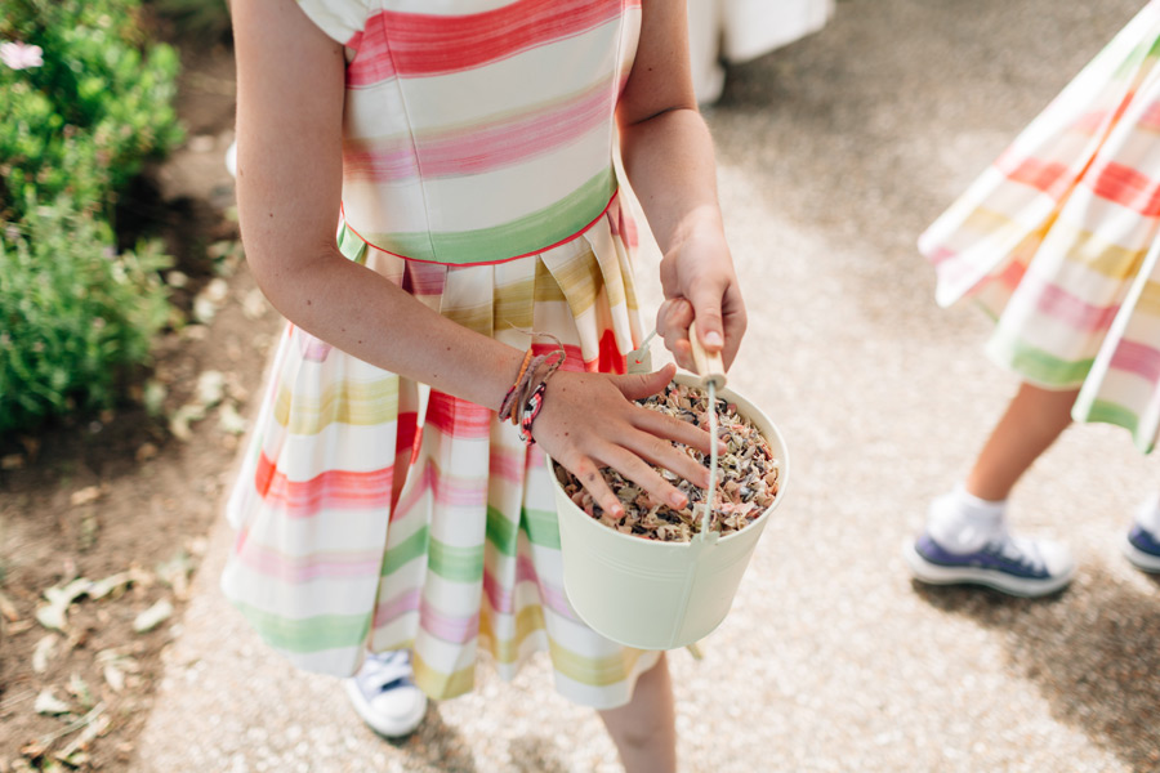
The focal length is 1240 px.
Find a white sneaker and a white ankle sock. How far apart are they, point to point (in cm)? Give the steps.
White sneaker: at (387, 693), depth ≈ 122.8 cm
White ankle sock: at (964, 521), depth ≈ 132.9 cm
Offset across the image ≈ 62.2 cm
Depth offset = 132.9 − 122.8 = 10.1 cm
Distance = √(offset across the image² + depth offset²) = √(62.2² + 10.1²) = 63.0 cm
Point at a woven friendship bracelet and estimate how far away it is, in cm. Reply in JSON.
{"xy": [530, 389], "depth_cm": 80.0}
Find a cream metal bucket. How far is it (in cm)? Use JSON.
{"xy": [660, 570], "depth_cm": 79.8}
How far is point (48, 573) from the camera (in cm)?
137.7
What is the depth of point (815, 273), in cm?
182.2
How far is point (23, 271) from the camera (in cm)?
143.3
